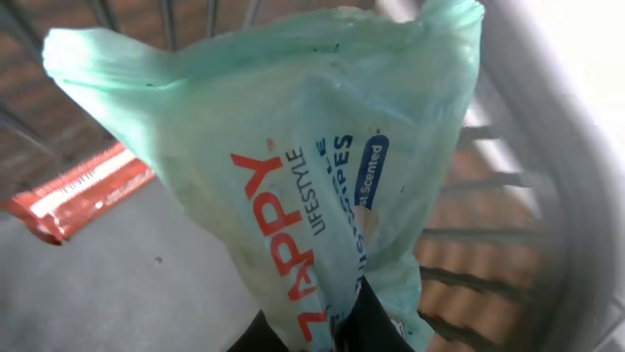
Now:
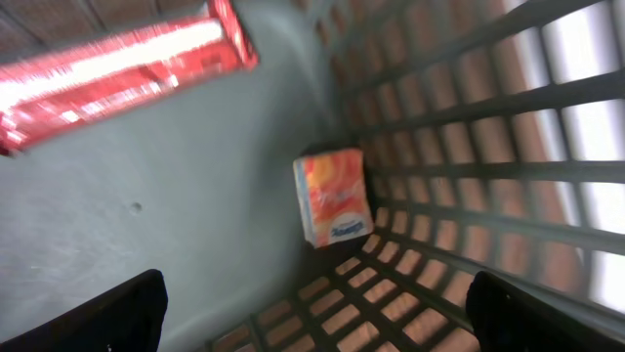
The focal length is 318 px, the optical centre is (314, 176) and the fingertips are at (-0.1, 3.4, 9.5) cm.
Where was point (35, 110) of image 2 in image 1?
[74, 207]
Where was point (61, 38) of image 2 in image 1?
[82, 153]
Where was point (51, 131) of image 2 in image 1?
[86, 219]
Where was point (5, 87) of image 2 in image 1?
[51, 196]
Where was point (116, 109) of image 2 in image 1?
[130, 192]
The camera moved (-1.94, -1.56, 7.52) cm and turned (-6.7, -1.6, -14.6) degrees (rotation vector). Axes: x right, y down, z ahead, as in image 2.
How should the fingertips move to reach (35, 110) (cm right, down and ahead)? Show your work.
In image 1: (74, 207)
Lens distortion: small
Corrected for the turn = (74, 207) rotated by (6.7, 1.6, 14.6) degrees = (91, 110)
Parallax in x = 91 − 35 = 56 px
Pixels from centre = 91 − 314 = -223 px
Depth = (focal length × move right − pixels from centre × move ahead) / parallax = (318 × (-1.94) − (-223) × 7.52) / 56 = (-616.92 − (-1676.96)) / 56 = 1060.04 / 56 = 18.9 cm
Right of the camera ≈ -16.8 cm
Down from the camera ≈ -4.0 cm
Offset = (right, down, depth) − fingertips = (-16.8, -4.0, 18.9) − (-0.1, 3.4, 9.5) = (-16.7, -7.4, 9.4) cm
Is that point where the fingertips would close? no
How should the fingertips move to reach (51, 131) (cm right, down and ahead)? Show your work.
In image 1: (86, 219)
Lens distortion: small
Corrected for the turn = (86, 219) rotated by (6.7, 1.6, 14.6) degrees = (100, 125)
Parallax in x = 100 − 51 = 49 px
Pixels from centre = 100 − 314 = -214 px
Depth = (focal length × move right − pixels from centre × move ahead) / parallax = (318 × (-1.94) − (-214) × 7.52) / 49 = (-616.92 − (-1609.28)) / 49 = 992.36 / 49 = 20.3 cm
Right of the camera ≈ -17.0 cm
Down from the camera ≈ -2.9 cm
Offset = (right, down, depth) − fingertips = (-17.0, -2.9, 20.3) − (-0.1, 3.4, 9.5) = (-16.9, -6.3, 10.8) cm
Is that point where the fingertips would close? no
